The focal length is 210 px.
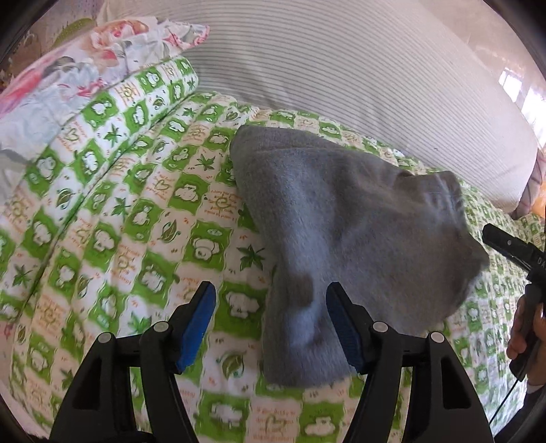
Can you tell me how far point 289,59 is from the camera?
0.27m

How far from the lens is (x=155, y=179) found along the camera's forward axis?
0.20 metres

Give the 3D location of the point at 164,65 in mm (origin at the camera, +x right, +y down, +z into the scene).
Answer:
(-162, -251, 217)

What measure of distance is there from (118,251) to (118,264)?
13mm

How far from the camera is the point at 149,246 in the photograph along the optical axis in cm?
16.4

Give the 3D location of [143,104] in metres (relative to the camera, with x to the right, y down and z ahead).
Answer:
(-0.170, -0.167, 0.205)

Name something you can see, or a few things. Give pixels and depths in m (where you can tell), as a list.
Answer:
- grey fleece pants (344,238): 0.153 m
- floral pillow (68,78)
- big striped white pillow (358,75): 0.277 m

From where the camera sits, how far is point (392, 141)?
36.9 centimetres

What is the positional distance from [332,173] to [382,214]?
5.7 centimetres

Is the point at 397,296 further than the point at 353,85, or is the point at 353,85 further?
the point at 353,85

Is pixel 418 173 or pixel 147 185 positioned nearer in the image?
pixel 147 185

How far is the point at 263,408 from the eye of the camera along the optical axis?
112 mm

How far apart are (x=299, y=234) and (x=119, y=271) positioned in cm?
15.3

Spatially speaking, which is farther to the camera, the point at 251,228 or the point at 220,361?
the point at 251,228

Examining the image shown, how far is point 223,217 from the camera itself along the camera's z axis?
193 millimetres

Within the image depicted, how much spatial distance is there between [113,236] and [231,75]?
33.9cm

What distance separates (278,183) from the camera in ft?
0.49

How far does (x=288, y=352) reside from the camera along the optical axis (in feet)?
0.35
